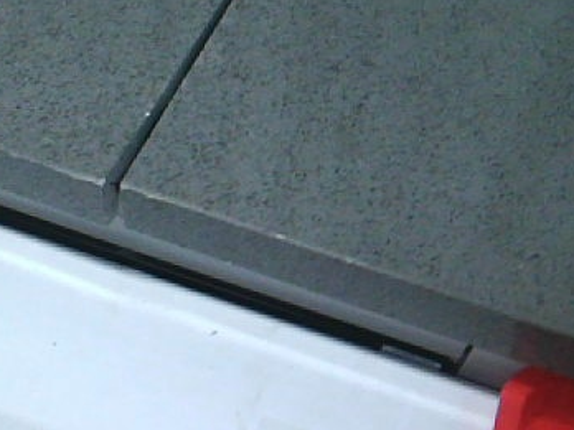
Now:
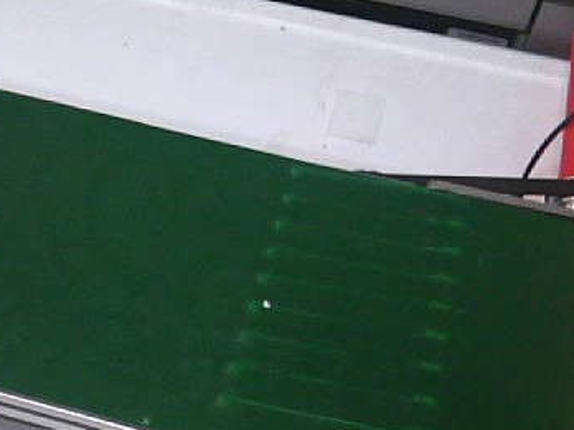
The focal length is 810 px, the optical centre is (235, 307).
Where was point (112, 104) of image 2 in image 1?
[30, 420]
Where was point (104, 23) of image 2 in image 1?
[36, 315]
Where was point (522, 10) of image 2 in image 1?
[453, 346]
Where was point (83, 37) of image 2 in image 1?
[12, 331]
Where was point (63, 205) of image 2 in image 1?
out of view
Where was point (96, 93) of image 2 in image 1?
[15, 404]
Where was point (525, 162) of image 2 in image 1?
out of view
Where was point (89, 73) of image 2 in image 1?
[12, 378]
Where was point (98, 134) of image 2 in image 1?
out of view
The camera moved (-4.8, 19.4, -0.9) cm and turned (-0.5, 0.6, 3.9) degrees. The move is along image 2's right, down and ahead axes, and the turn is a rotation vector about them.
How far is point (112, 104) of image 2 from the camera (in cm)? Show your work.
In image 1: (30, 420)
Lens distortion: small
Corrected for the turn = (30, 420) rotated by (0.5, -0.6, -3.9) degrees = (29, 427)
Parallax in y = 427 − 104 = 323 px
Pixels from centre = 427 − 307 = 120 px
Depth = (focal length × move down − pixels from centre × move ahead) ÷ parallax = (810 × 19.4 − 120 × (-0.9)) ÷ 323 = (15714 − (-108)) ÷ 323 = 15822 ÷ 323 = 49.0 cm
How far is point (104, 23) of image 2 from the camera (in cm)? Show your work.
In image 1: (36, 315)
Lens distortion: small
Corrected for the turn = (36, 315) rotated by (0.5, -0.6, -3.9) degrees = (28, 322)
Parallax in y = 322 − 23 = 299 px
Pixels from centre = 322 − 307 = 15 px
Depth = (focal length × move down − pixels from centre × move ahead) ÷ parallax = (810 × 19.4 − 15 × (-0.9)) ÷ 299 = (15714 − (-13.5)) ÷ 299 = 15727.5 ÷ 299 = 52.6 cm
